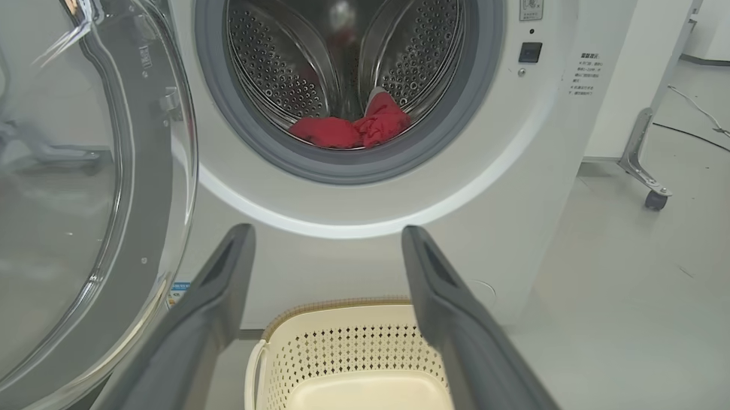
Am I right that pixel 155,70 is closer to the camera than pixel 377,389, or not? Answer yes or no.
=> Yes
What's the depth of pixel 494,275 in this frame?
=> About 55.1 centimetres
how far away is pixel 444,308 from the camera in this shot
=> About 7.4 centimetres
